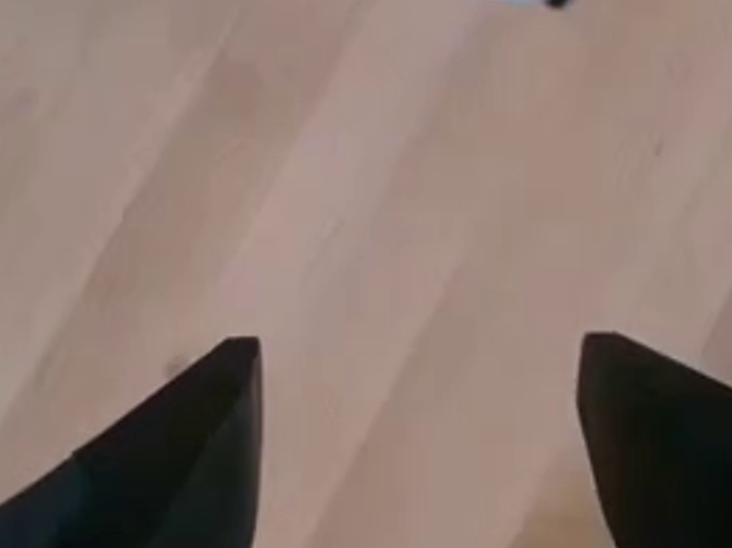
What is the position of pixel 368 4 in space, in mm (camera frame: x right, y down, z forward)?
(1, -121, 397)

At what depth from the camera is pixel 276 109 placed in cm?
38.8

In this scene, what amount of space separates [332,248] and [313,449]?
9.0 cm

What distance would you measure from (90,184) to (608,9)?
0.257 metres

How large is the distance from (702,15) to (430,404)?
0.782ft

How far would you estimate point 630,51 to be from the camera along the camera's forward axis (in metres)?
0.439

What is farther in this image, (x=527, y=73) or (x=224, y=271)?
(x=527, y=73)

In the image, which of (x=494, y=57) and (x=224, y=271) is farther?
(x=494, y=57)

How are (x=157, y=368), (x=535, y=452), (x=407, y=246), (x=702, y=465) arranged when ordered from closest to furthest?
(x=702, y=465) < (x=157, y=368) < (x=407, y=246) < (x=535, y=452)

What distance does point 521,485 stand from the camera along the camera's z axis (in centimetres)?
44.0

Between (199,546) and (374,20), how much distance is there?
1.147 feet

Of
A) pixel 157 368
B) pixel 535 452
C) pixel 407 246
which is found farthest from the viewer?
pixel 535 452

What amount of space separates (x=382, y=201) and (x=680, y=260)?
0.162 metres

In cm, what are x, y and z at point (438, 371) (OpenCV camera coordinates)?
(3.4, 4.5, 42.2)

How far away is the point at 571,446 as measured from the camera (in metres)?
0.447

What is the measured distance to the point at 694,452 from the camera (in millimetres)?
81

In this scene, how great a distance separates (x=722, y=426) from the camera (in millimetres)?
81

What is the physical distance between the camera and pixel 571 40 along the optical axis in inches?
16.87

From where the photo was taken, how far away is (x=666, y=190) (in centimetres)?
45.2

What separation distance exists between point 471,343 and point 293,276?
9.2 centimetres

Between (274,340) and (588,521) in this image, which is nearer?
(274,340)

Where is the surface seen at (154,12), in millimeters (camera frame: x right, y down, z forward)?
(-88, -109, 369)

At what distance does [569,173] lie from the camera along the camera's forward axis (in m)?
0.434
